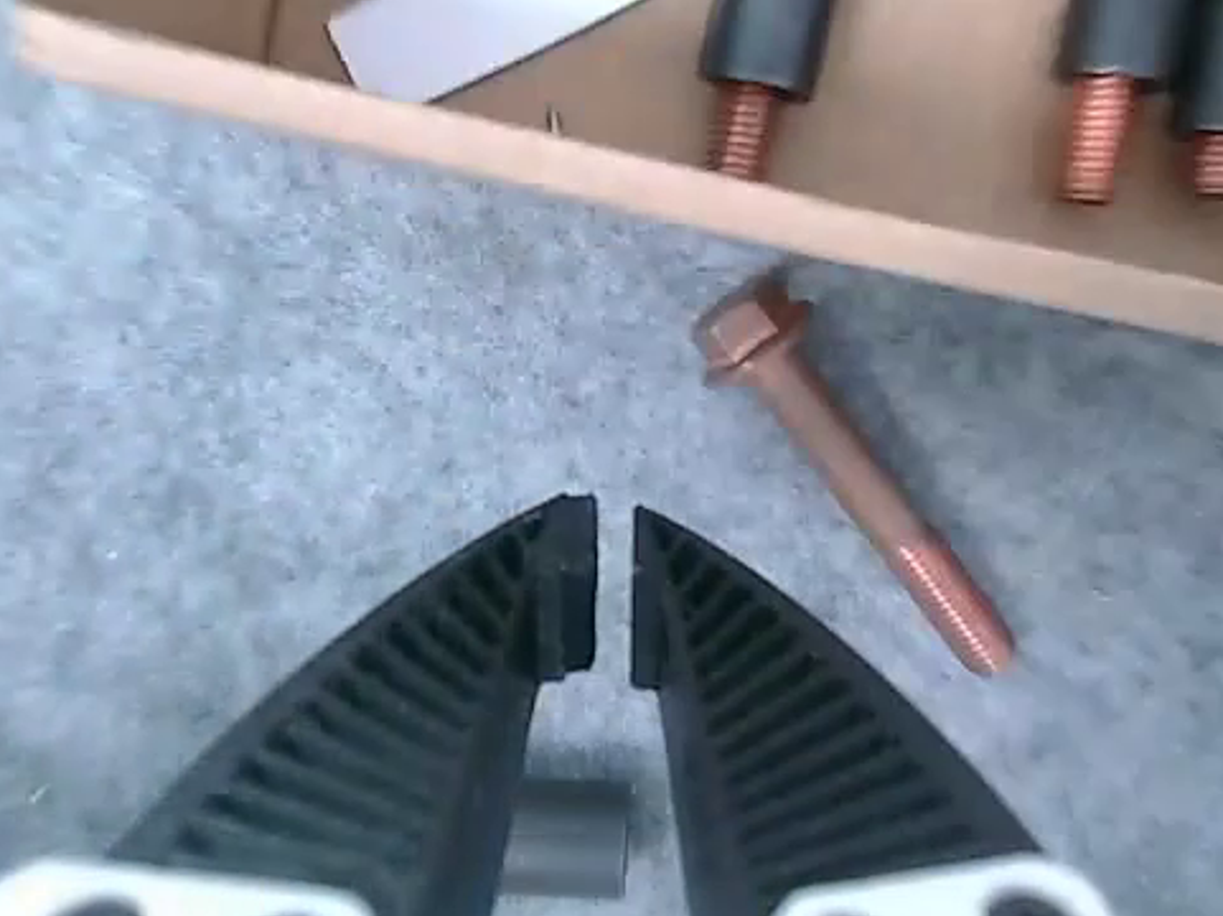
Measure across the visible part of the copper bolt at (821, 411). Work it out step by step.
Physical size ≈ 7.0 cm
Opposite edges: (724, 300), (1001, 616)
Size in pixels = sqrt((1001 - 724)^2 + (616 - 300)^2) = 420 px
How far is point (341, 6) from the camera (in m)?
0.175
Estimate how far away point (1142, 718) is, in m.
0.195
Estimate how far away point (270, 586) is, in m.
0.189
